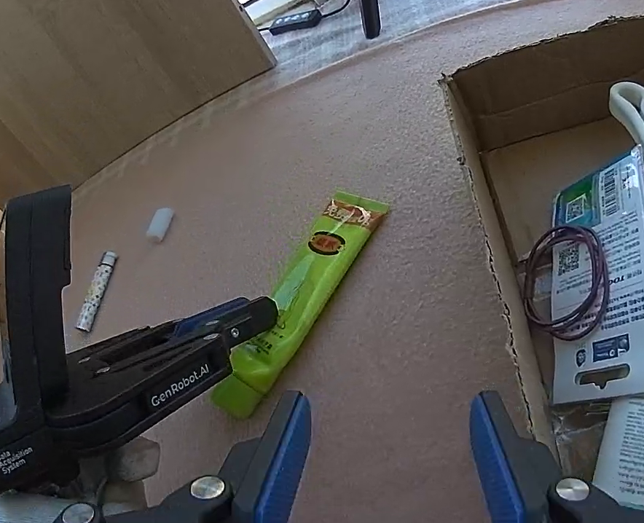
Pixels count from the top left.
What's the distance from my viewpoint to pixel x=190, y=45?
Approximately 16.8 inches

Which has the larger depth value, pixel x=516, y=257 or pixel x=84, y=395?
Pixel x=516, y=257

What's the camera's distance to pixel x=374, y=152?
Approximately 11.9 inches

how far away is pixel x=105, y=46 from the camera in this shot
Approximately 16.8 inches

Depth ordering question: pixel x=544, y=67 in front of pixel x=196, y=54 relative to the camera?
Yep

